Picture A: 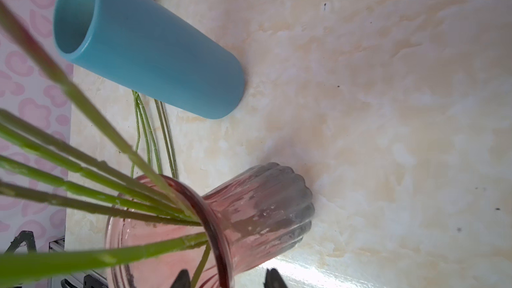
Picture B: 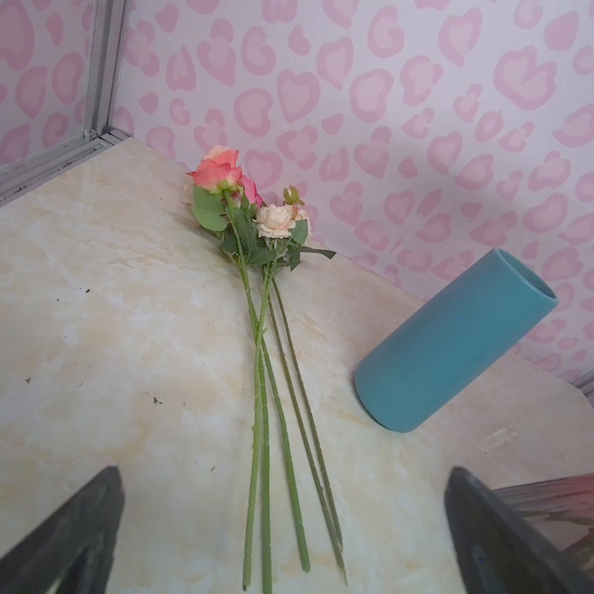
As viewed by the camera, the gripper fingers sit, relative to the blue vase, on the left.
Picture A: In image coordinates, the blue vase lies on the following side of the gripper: left.
